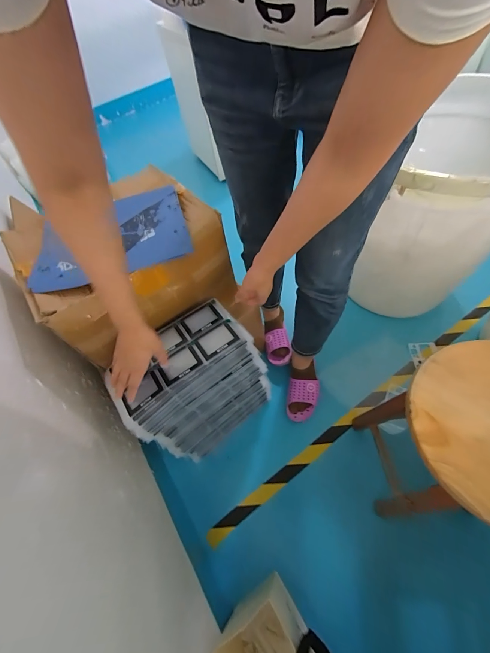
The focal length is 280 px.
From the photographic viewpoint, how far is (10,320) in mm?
571

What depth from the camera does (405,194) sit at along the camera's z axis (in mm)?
637

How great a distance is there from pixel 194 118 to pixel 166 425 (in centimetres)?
161.9

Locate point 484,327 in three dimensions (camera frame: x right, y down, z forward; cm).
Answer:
(82.4, 0.2, 95.5)

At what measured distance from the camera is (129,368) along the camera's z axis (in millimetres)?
514

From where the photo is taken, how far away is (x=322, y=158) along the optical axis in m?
0.33

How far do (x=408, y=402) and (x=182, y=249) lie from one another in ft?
1.60

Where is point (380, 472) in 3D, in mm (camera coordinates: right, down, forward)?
(396, 428, 812)

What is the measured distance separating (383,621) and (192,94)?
84.34 inches

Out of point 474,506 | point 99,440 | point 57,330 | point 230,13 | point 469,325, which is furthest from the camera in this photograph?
point 469,325

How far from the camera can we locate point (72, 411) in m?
0.56

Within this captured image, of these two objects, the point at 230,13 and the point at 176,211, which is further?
the point at 176,211

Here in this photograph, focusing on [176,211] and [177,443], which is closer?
[176,211]

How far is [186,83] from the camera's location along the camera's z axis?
1449mm

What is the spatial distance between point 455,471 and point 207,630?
51.8cm

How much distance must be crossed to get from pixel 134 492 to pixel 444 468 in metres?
0.56

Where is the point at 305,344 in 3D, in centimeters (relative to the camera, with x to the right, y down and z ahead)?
(17.8, 5.3, 81.4)

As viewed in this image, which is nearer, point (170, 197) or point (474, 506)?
point (474, 506)

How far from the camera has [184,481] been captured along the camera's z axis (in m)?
0.84

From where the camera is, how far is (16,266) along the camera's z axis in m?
0.58

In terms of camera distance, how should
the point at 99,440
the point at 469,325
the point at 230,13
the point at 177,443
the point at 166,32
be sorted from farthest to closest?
1. the point at 166,32
2. the point at 469,325
3. the point at 177,443
4. the point at 99,440
5. the point at 230,13

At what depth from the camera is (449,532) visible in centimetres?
67.6

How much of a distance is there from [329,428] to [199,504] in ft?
1.46
